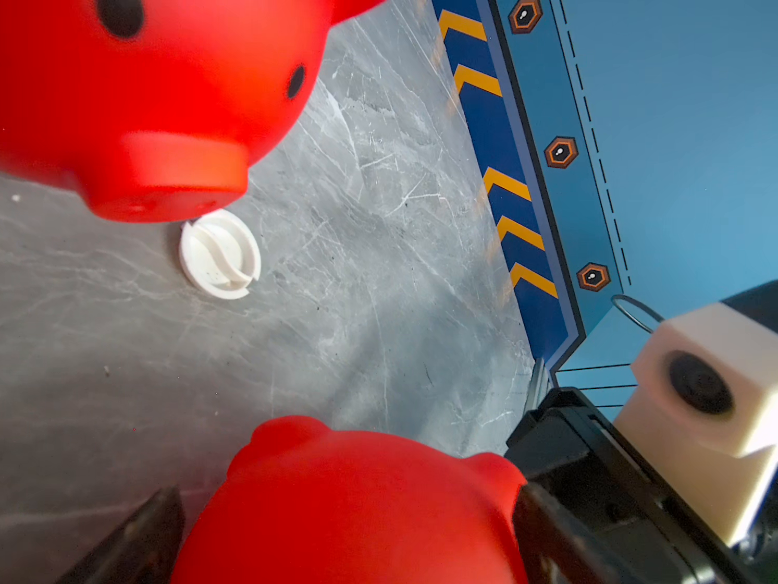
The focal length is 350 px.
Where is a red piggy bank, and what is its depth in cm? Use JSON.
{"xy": [359, 528], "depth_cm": 7.4}
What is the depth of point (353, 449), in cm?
9.4
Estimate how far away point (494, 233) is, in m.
0.55
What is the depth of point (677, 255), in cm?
52.6
